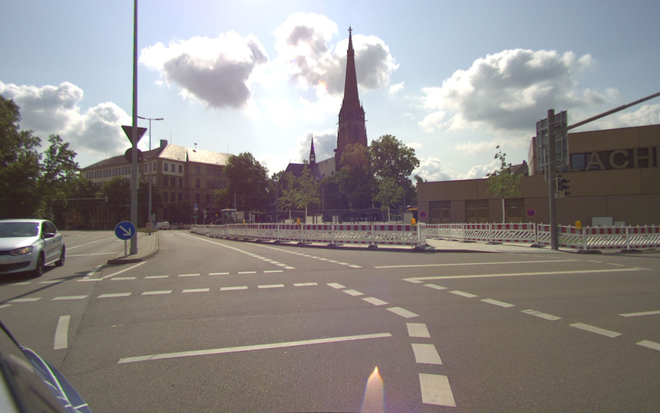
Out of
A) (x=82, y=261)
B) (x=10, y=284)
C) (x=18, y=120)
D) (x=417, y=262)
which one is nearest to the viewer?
(x=10, y=284)

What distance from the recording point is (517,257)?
11920mm

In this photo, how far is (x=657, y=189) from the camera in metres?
23.3

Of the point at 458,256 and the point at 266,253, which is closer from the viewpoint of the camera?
the point at 458,256

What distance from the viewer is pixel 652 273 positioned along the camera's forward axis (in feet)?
26.8

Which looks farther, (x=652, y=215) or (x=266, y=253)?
(x=652, y=215)

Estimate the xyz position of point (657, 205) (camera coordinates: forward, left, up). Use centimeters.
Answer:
(2331, -2258, -2)

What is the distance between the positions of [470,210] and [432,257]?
19073 mm

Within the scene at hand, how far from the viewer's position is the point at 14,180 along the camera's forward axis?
4855 cm

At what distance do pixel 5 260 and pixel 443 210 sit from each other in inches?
1129

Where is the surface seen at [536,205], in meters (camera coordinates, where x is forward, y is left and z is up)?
(26.69, -16.46, -0.03)

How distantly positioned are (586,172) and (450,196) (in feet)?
31.5

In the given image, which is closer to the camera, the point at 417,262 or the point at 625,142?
the point at 417,262

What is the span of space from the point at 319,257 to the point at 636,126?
1024 inches

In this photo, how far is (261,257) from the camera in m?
12.4

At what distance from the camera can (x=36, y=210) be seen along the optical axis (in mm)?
52371

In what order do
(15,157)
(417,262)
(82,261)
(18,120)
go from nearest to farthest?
(417,262), (82,261), (18,120), (15,157)

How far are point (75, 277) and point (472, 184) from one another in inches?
1100

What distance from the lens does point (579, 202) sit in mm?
25399

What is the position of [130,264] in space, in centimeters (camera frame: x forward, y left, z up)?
(1070, 608, -178)

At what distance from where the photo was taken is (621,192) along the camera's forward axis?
79.6 feet

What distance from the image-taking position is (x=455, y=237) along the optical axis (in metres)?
21.6

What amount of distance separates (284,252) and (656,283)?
1160cm
